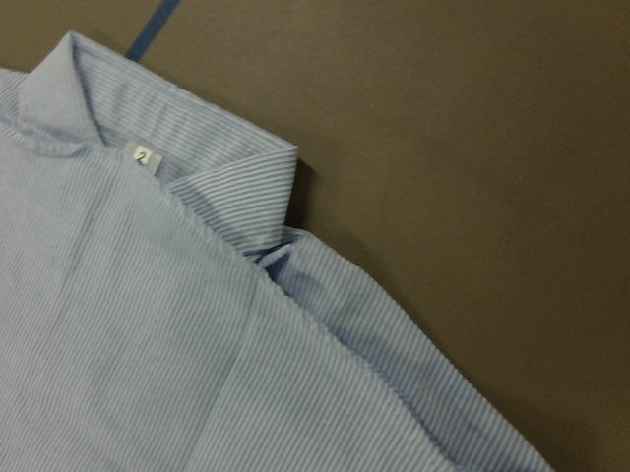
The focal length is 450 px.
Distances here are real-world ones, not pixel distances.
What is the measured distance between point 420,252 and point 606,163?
8.1 cm

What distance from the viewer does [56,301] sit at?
0.810 feet

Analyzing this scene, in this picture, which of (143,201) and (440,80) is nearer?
(440,80)

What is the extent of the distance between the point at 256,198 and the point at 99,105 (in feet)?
0.35

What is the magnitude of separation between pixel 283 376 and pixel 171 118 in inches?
5.65

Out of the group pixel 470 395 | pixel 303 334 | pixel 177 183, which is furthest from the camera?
pixel 177 183

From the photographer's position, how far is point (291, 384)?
0.696 ft

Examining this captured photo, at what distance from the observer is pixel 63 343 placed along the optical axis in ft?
0.82

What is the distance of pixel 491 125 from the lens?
0.643 feet

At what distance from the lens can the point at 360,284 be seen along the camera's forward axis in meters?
0.20

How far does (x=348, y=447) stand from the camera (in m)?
0.20

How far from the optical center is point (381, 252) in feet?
0.67

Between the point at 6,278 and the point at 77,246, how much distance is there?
2.46 inches

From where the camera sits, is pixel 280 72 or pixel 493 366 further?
pixel 280 72

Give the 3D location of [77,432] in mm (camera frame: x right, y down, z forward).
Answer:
(-129, 107, 245)

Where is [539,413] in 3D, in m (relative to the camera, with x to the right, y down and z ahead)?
(0.090, 0.072, 0.183)

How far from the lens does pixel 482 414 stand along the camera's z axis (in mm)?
185

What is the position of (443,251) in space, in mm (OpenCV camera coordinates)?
(55, 7, 197)

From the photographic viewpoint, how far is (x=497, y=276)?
191 millimetres

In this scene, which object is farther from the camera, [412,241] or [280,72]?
[280,72]

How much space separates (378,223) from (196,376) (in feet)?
0.38

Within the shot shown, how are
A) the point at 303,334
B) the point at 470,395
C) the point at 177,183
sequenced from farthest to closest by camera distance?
the point at 177,183 > the point at 303,334 > the point at 470,395

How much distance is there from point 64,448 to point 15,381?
0.162 ft
